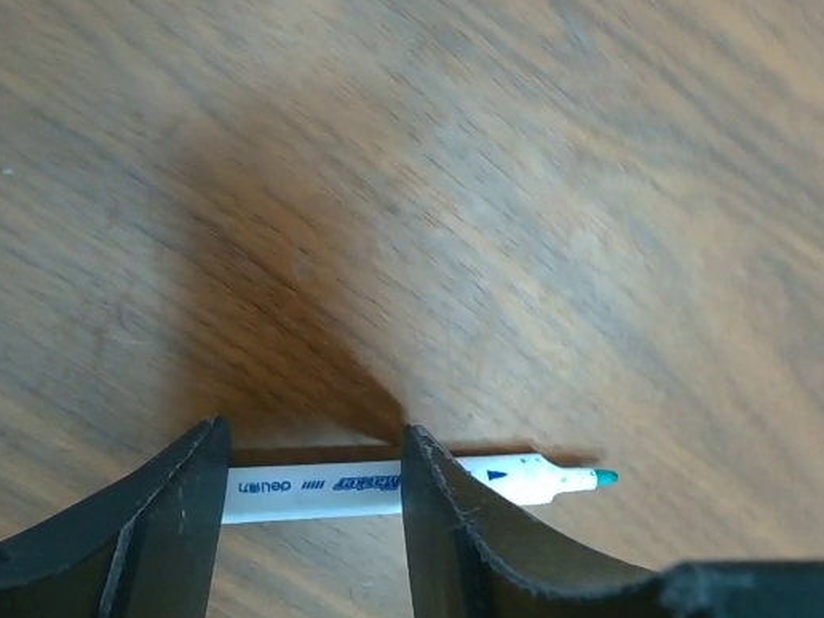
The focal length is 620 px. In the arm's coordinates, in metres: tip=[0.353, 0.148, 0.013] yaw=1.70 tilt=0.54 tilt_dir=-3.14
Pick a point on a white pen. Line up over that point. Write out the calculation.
White pen: pixel (293, 492)
Where the gripper would land: (312, 429)
Offset right in the picture ≈ -0.005 m
Offset up in the picture ≈ -0.013 m
Picture right, in the arm's axes = (cos(yaw), sin(yaw)) = (cos(1.70), sin(1.70)) = (-0.129, 0.992)
Picture up, in the arm's axes = (-sin(yaw), cos(yaw)) = (-0.992, -0.129)
Move = offset right × picture right + offset up × picture up = -0.005 × (-0.129, 0.992) + (-0.013) × (-0.992, -0.129) = (0.014, -0.003) m
New position = tip + move = (0.353, 0.148) + (0.014, -0.003) = (0.367, 0.145) m
Distance to move = √(0.014² + (-0.003)²) = 0.014 m
Lined up before moving (within 0.02 m)? 0.014 < 0.02, so yes
